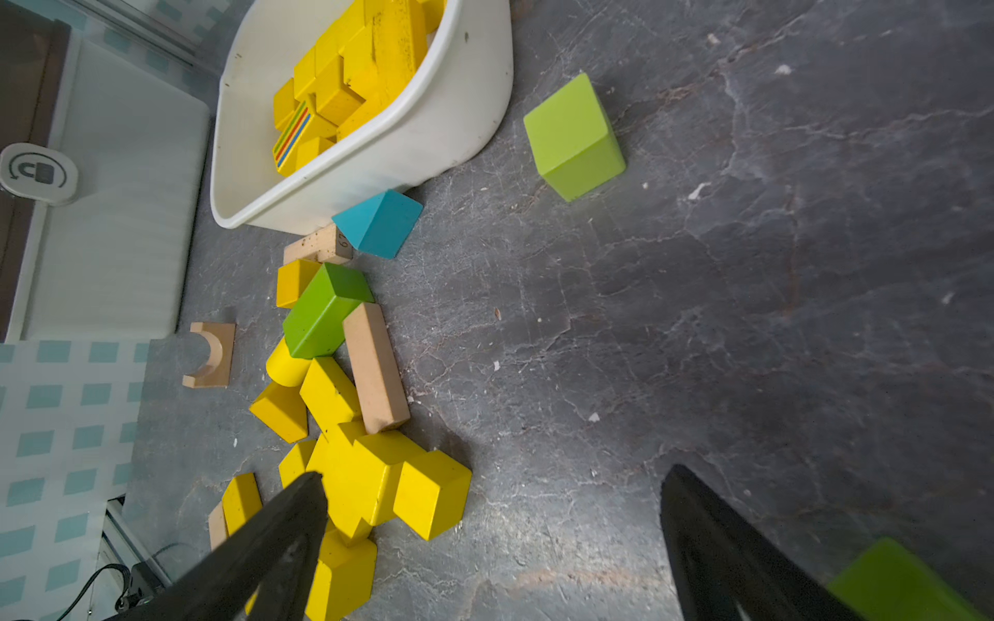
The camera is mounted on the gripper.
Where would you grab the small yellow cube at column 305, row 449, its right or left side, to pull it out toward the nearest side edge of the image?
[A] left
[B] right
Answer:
A
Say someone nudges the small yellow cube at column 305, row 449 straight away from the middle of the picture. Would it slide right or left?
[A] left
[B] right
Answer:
A
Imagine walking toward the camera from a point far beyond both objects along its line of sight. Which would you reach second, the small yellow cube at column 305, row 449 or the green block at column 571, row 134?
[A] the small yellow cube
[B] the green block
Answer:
B
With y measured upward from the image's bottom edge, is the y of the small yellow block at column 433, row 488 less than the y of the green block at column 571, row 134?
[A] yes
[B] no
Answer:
A
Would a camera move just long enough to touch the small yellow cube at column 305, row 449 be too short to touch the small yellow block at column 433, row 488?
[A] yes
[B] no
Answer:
B
